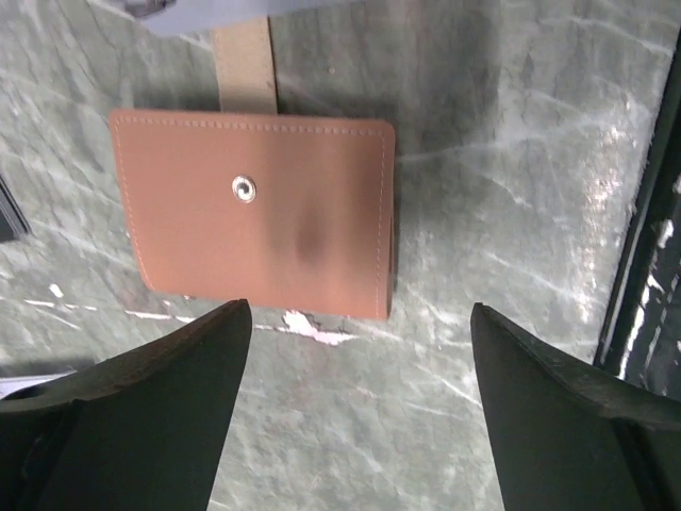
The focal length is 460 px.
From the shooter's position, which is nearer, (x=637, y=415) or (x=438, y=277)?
(x=637, y=415)

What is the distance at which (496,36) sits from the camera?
0.14 meters

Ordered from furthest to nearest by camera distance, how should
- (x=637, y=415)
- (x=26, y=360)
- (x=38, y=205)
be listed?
1. (x=26, y=360)
2. (x=38, y=205)
3. (x=637, y=415)

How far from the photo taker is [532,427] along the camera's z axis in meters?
0.09

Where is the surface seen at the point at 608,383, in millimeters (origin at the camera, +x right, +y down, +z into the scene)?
(49, 23, 80)

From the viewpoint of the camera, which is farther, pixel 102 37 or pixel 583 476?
pixel 102 37

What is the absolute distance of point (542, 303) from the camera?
0.18m

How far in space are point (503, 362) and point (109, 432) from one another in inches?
3.28

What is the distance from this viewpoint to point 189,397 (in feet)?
0.34

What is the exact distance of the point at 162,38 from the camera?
6.69 inches

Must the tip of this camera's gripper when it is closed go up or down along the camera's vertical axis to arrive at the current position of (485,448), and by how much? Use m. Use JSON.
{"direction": "down", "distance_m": 0.077}

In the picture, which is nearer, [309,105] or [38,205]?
[309,105]

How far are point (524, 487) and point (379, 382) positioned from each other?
4.97 inches

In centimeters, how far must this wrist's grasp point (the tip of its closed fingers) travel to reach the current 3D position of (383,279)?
2.3

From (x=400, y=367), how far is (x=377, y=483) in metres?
0.08

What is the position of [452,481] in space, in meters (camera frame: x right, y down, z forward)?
(0.059, 0.119, 0.236)

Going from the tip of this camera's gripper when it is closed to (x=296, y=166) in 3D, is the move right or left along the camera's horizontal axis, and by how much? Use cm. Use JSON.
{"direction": "left", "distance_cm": 2.1}

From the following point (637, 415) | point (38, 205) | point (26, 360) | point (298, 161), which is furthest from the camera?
point (26, 360)

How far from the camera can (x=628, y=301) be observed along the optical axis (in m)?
0.17

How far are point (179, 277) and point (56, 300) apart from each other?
94 mm

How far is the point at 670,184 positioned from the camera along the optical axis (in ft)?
0.48

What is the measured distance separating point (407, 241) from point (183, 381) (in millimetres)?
105

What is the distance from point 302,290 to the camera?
0.18 m

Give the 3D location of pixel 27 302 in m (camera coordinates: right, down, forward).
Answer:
(-0.161, 0.025, 0.249)

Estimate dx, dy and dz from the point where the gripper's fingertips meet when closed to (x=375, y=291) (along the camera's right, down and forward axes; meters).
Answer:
(0.007, -0.005, 0.021)

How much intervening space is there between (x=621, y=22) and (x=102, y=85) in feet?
0.60

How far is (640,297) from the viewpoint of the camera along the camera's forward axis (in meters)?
0.17
